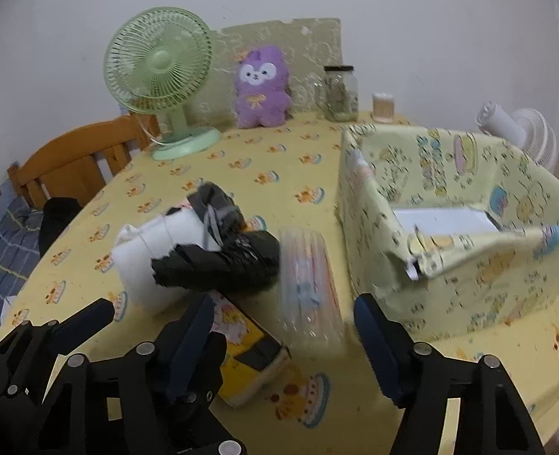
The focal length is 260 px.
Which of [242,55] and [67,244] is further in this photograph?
[242,55]

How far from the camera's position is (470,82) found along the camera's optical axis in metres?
0.545

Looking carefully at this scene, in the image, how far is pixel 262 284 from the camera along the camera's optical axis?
0.210 metres

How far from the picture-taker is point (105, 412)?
0.055m

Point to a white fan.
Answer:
(526, 133)

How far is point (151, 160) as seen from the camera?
525 mm

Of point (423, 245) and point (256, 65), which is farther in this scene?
point (256, 65)

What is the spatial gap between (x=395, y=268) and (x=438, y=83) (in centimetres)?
78.8

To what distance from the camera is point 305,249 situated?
0.678 ft

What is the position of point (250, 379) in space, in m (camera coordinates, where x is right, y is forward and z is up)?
(-0.017, 0.123, -0.084)

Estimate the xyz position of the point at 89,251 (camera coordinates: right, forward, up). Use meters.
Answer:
(-0.261, 0.278, -0.031)

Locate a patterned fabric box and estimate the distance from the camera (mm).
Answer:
[472,278], 95 mm

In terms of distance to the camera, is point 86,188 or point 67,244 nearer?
point 67,244

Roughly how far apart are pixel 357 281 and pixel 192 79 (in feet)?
1.538

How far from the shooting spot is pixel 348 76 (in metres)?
0.506

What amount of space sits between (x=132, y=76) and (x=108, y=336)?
16.60 inches

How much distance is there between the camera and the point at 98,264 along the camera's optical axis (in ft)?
0.837

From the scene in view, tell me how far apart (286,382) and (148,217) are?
0.285m

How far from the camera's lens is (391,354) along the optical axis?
0.072 meters
